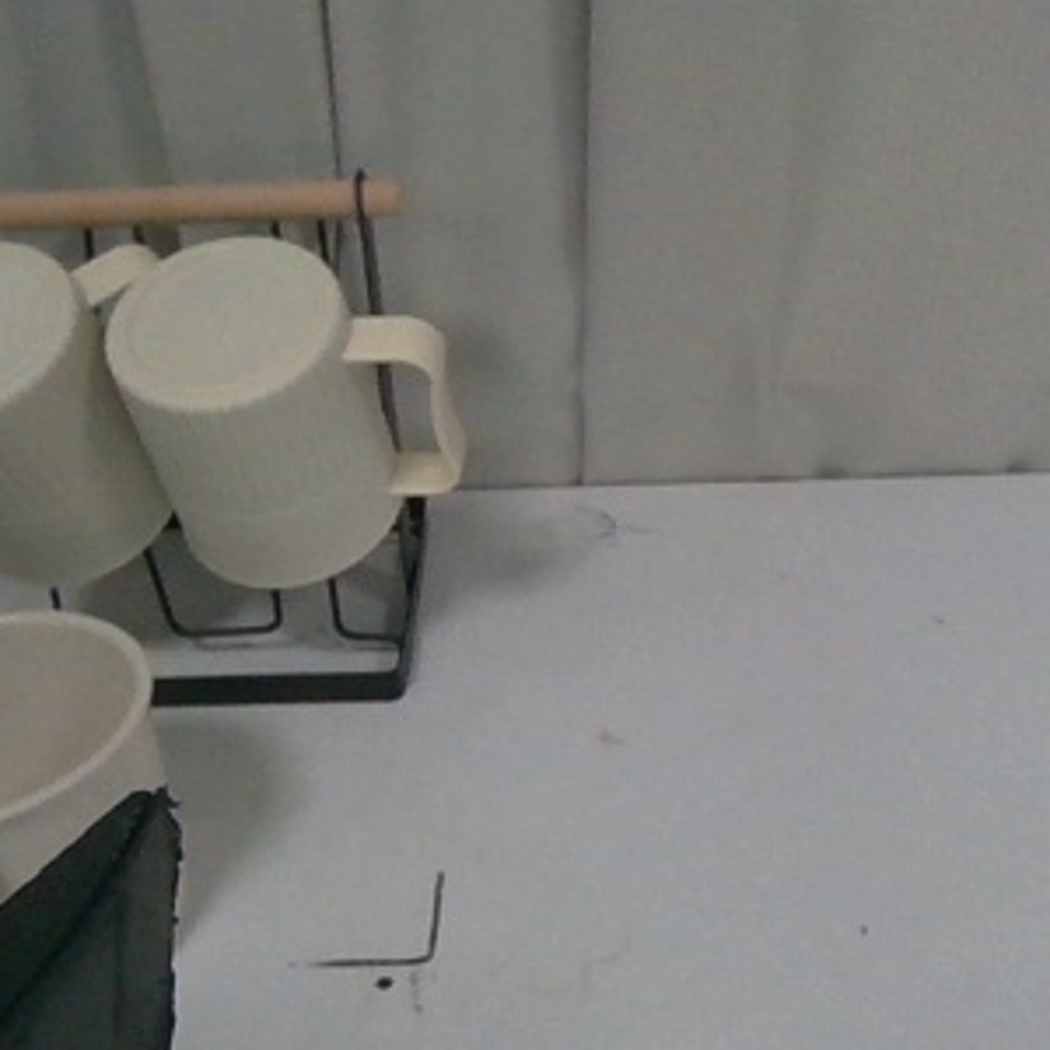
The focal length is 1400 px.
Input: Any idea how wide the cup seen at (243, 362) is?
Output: 0.098 m.
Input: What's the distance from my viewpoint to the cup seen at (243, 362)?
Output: 0.419 m.
